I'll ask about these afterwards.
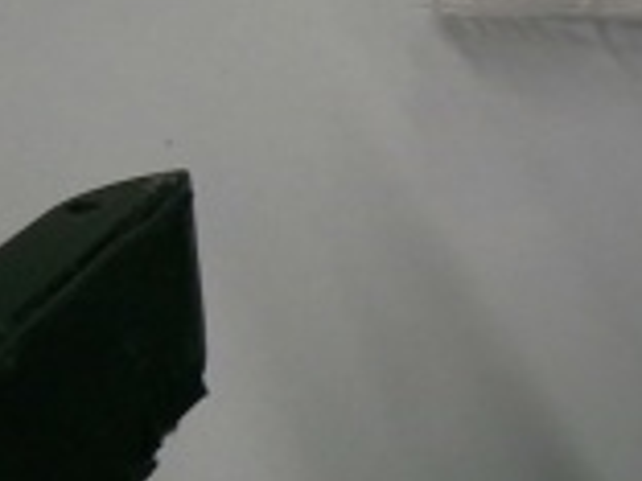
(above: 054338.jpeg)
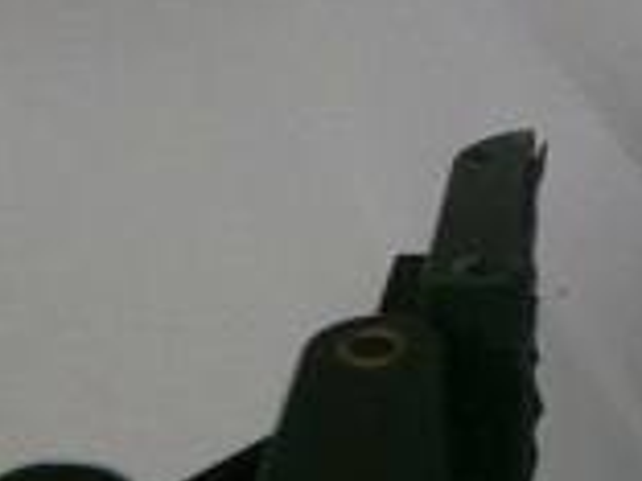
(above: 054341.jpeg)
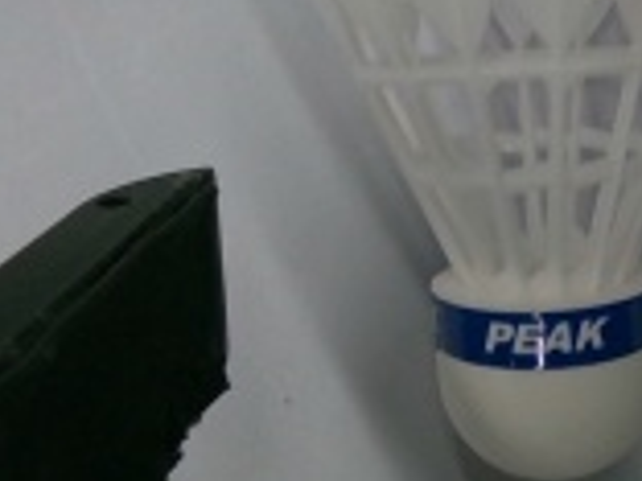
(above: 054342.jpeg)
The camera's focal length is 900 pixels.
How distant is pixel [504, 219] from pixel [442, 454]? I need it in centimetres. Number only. 3.8
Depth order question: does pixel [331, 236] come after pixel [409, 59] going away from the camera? Yep.
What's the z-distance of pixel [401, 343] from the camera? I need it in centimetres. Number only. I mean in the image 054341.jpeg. 7.6
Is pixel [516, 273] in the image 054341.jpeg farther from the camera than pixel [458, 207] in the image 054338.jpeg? Nope.
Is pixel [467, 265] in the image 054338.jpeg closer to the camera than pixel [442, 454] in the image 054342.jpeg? Nope.
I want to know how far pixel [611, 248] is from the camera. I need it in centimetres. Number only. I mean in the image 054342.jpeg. 9.3
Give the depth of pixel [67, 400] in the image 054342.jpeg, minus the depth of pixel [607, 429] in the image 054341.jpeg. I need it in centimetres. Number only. -7.5
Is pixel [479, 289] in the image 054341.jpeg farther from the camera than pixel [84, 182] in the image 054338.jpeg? Nope.
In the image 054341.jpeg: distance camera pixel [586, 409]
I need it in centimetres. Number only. 14.5
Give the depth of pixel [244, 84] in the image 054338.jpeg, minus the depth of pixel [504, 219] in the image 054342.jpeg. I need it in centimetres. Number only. 9.7
